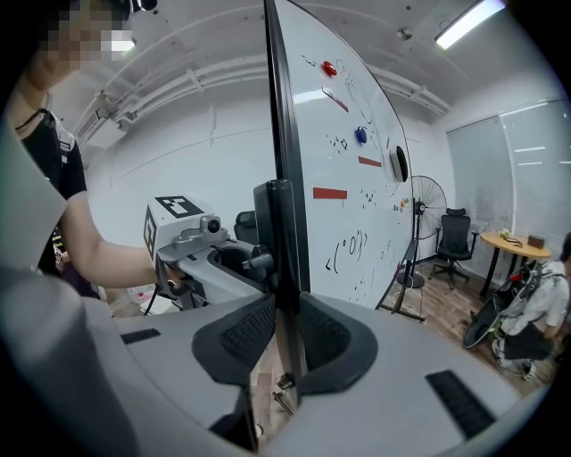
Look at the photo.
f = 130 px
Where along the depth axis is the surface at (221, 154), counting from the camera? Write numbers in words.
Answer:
One hundred fifty-six centimetres
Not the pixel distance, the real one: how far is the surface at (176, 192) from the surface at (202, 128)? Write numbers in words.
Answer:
One hundred two centimetres
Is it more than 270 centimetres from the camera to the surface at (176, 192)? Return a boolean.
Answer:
False
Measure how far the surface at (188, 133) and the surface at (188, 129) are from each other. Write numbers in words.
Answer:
Seven centimetres
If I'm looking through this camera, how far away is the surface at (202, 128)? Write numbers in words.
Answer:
One hundred fifty centimetres
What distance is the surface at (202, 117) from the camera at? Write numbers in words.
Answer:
One hundred forty-seven centimetres
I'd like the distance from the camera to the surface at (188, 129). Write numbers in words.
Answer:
One hundred forty-nine centimetres
